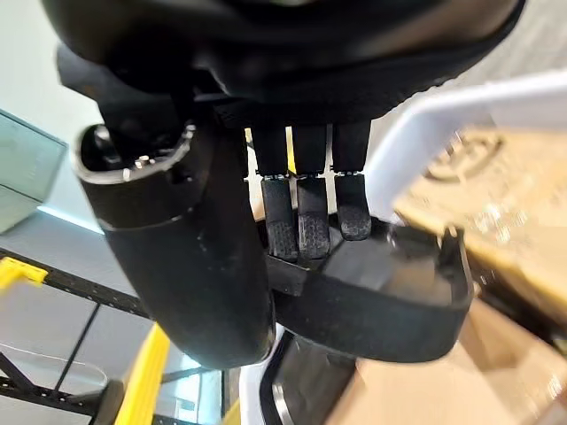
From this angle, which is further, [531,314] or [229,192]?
[531,314]

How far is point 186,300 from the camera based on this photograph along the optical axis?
0.222 feet

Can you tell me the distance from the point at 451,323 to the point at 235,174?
98mm

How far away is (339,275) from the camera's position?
10.8 centimetres

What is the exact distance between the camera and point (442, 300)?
111mm

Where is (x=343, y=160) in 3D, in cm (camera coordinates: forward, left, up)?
(11.3, -2.5, 2.4)

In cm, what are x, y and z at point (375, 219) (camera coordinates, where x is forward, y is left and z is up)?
(14.1, -4.9, 0.0)

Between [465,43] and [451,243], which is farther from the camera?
[451,243]

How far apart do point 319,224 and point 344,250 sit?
0.69 inches

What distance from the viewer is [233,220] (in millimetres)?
62

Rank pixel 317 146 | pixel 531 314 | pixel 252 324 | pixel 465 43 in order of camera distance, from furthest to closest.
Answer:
pixel 531 314
pixel 317 146
pixel 252 324
pixel 465 43

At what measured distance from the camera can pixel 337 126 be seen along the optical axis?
10.6 cm

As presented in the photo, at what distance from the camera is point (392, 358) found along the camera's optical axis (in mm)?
95

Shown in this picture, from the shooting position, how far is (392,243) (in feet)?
0.44

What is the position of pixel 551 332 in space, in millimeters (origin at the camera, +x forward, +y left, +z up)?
(183, -187, -80)

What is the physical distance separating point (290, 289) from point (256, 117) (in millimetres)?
56

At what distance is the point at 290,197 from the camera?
0.11m

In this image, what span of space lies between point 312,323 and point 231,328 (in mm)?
31

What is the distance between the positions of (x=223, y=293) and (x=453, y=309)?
0.09m

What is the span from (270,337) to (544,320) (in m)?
0.21

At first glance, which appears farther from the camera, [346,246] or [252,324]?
[346,246]

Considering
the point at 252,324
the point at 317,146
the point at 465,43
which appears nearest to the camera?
the point at 465,43

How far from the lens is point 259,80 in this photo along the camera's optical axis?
0.05m
